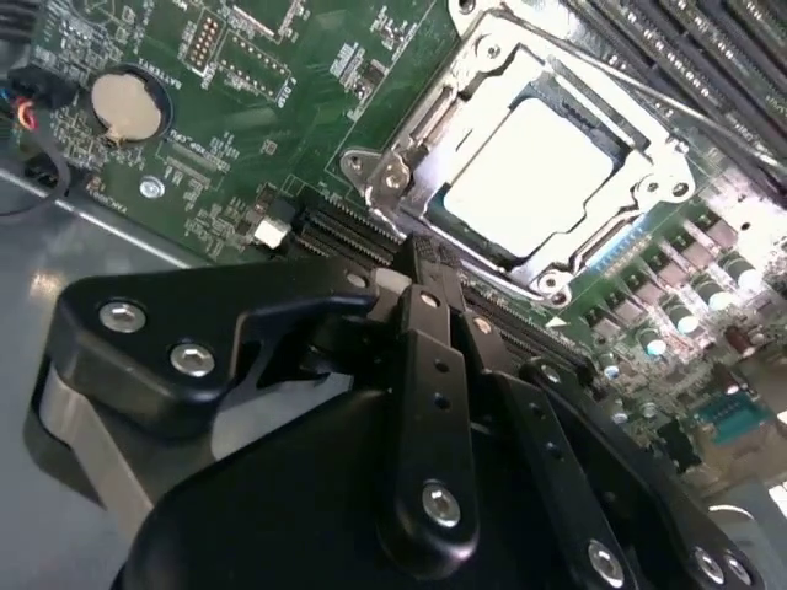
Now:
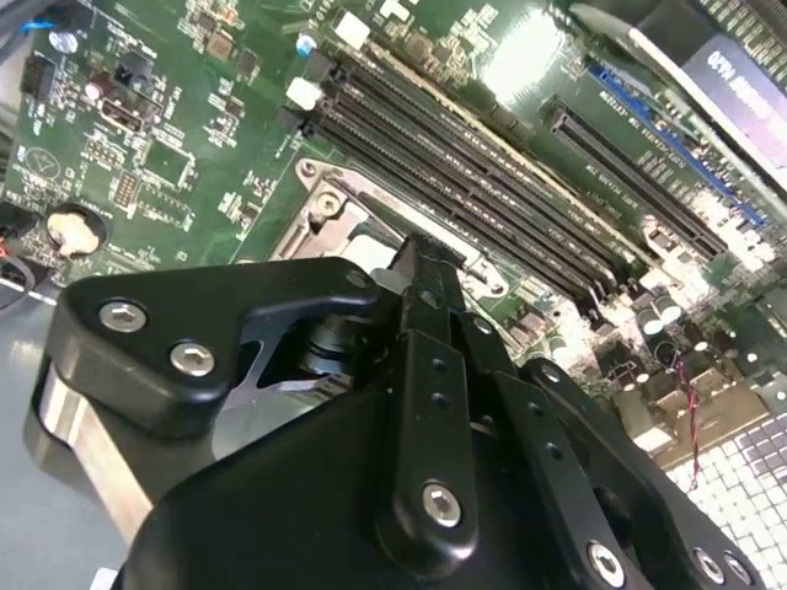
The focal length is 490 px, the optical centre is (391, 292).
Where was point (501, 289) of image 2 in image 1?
[684, 189]
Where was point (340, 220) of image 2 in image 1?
[503, 77]
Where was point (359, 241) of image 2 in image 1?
[525, 110]
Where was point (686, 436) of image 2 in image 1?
out of view
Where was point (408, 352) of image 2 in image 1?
on the gripper
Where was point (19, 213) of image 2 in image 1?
[51, 79]
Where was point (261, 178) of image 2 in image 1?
[396, 20]
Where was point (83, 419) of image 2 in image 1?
on the gripper
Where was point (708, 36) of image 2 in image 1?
out of view
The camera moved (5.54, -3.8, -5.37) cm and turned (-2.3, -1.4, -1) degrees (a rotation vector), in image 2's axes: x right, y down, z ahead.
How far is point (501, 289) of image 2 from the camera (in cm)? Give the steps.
Match in image 1: (684, 189)
Lens distortion: small
Without the rotation = (684, 189) rotated by (2.3, 1.4, 1) degrees = (705, 172)
Shift in x = 705 − 501 = 204 px
Pixels from centre = 705 − 391 = 314 px
Depth = (focal length × move right − pixels from centre × move ahead) ÷ shift = (490 × 5.54 − 314 × (-5.37)) ÷ 204 = (2714.6 − (-1686.18)) ÷ 204 = 4400.78 ÷ 204 = 21.6 cm
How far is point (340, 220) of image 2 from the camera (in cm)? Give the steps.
Match in image 1: (503, 77)
Lens distortion: small
Without the rotation = (503, 77) rotated by (2.3, 1.4, 1) degrees = (522, 54)
Shift in x = 522 − 340 = 182 px
Pixels from centre = 522 − 391 = 131 px
Depth = (focal length × move right − pixels from centre × move ahead) ÷ shift = (490 × 5.54 − 131 × (-5.37)) ÷ 182 = (2714.6 − (-703.47)) ÷ 182 = 3418.07 ÷ 182 = 18.8 cm
